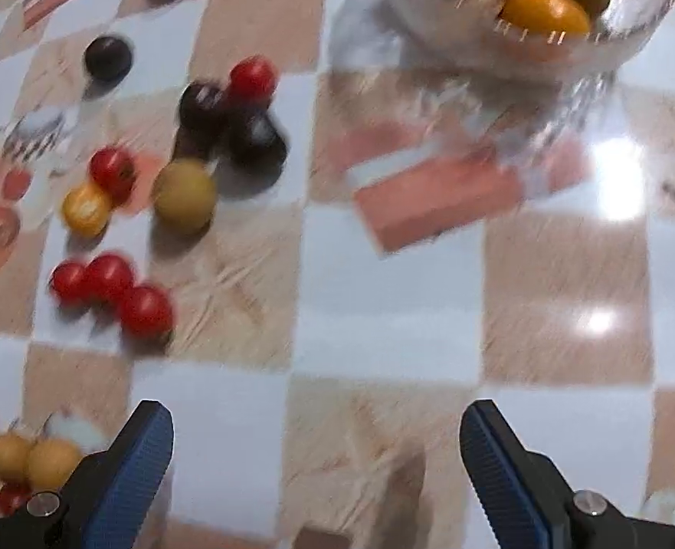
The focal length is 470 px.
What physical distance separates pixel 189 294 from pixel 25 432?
0.110 meters

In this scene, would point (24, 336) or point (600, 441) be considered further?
point (24, 336)

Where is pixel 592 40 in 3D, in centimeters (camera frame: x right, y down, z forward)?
(8.1, -7.4, 11.9)

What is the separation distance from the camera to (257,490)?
6.06 inches

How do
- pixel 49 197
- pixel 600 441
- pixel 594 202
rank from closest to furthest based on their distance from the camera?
pixel 600 441, pixel 594 202, pixel 49 197

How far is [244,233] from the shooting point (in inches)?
7.01

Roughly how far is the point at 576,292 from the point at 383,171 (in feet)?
0.273

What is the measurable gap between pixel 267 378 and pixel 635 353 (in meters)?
0.132

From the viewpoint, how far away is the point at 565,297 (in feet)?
0.495

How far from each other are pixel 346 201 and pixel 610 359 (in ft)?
0.366

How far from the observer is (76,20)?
0.779ft

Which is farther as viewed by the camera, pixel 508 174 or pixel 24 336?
pixel 24 336

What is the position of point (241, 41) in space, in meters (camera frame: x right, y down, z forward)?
(-0.045, -0.112, 0.203)

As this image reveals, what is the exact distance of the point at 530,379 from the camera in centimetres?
14.6

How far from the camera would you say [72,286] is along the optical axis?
172 mm

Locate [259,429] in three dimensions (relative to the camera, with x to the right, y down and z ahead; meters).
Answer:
(-0.027, 0.055, 0.159)

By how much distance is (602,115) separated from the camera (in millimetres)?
164

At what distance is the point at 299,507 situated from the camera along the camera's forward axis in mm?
150

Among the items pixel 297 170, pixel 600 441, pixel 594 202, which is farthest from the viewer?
pixel 297 170

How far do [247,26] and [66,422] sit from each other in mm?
202

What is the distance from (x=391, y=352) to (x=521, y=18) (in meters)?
0.131

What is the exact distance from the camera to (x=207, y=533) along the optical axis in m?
0.153

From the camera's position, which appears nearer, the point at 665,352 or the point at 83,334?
the point at 665,352
